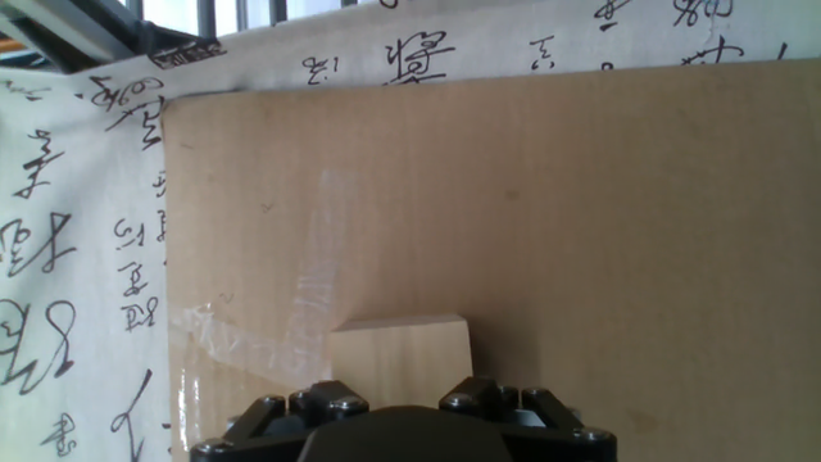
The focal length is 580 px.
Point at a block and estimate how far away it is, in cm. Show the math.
Position in the image: (400, 349)
Edge pixels: (332, 368), (471, 358)
Apparent span = sqrt((471 - 332)^2 + (368 - 358)^2) = 139 px
Physical span: about 4.9 cm
Depth = focal length * physical span / apparent span = 580 * 4.9 / 139 = 20.4 cm
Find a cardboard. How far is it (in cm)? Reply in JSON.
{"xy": [579, 231], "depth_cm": 30.3}
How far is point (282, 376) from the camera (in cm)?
29.2
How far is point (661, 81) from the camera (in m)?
0.313
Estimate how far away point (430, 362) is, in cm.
20.4
